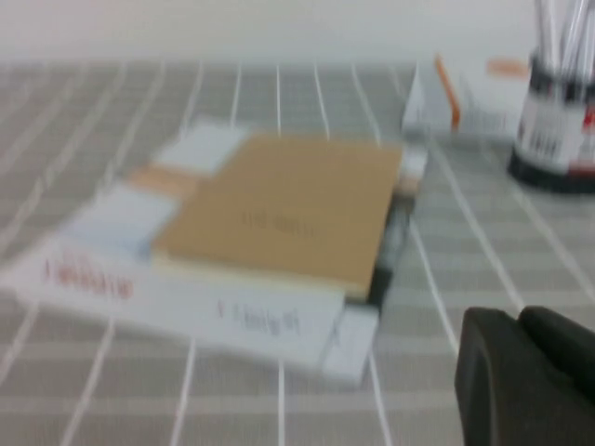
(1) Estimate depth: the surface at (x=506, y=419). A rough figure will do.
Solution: 7cm
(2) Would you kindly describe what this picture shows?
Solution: A blurry view of a striped surface with a tan, flat rectangular item resting on white and grey flat items, a dark gripper at the lower right, and a white, black and red container holding thin sticks at the upper right.
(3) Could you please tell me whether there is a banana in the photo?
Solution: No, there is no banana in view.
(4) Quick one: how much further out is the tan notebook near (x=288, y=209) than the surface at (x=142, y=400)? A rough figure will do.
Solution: 12cm
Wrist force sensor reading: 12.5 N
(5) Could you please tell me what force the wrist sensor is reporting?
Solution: 12.5 N
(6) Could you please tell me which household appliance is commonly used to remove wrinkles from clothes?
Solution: An iron
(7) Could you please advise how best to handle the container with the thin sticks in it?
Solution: Grip it gently around its sides and keep it upright so the sticks don't spill out.
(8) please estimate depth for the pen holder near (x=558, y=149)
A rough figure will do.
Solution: 44cm
